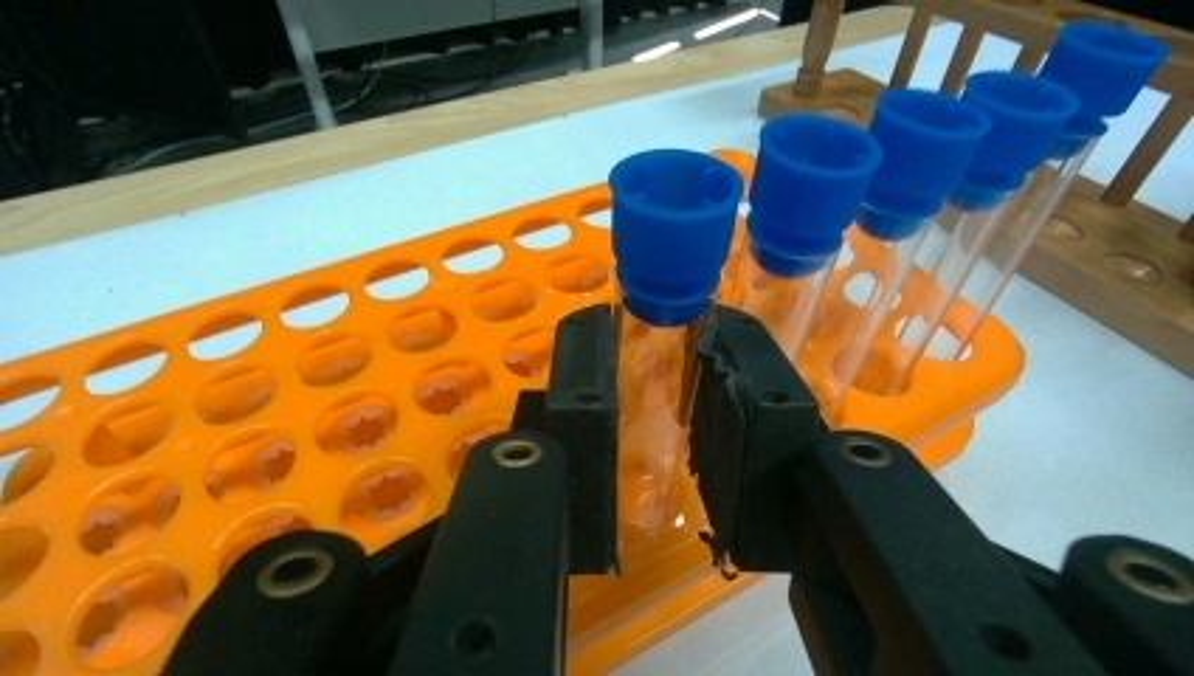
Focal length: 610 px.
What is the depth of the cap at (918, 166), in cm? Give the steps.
Physical size ≈ 2.2 cm
Edges: (897, 237), (940, 94)
Apparent size = √((940 − 897)² + (237 − 94)²) = 149 px
Depth = focal length × physical size ÷ apparent size = 610 × 2.2 ÷ 149 = 9.0 cm
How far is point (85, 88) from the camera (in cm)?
149.0
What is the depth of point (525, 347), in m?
0.15
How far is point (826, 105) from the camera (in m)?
0.33
